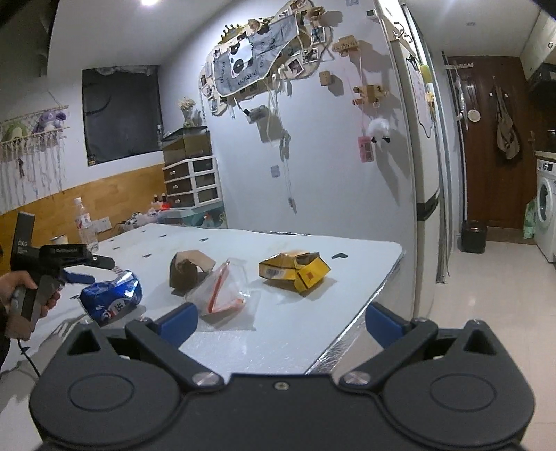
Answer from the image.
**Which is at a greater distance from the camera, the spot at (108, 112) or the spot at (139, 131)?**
spot at (139, 131)

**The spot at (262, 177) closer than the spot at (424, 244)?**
No

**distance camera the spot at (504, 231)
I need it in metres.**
2.03

